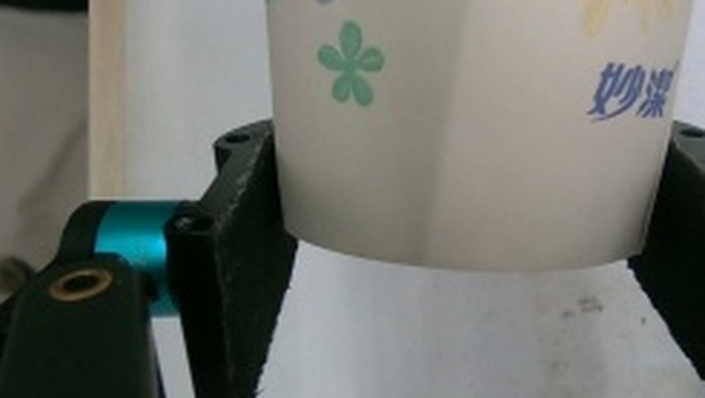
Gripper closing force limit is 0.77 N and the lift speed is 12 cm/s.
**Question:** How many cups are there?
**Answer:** There is one cup.

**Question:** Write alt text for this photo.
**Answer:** A pale paper cup with printed decorations is held between the black jaws of a gripper.

**Question:** In three-dimensional space, how far apart are the spot at (75, 115) and the cup near (488, 55)?
**Answer:** 34.9 cm

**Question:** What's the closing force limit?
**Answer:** The closing force limit is 0.77 N.

**Question:** Depth check: is the cup near (488, 55) in front of the spot at (411, 302) from the camera's point of view?
**Answer:** yep

**Question:** Need depth of the spot at (75, 115) from the camera.
**Answer:** 36.7 cm

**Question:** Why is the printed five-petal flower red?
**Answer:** It's green, not red.

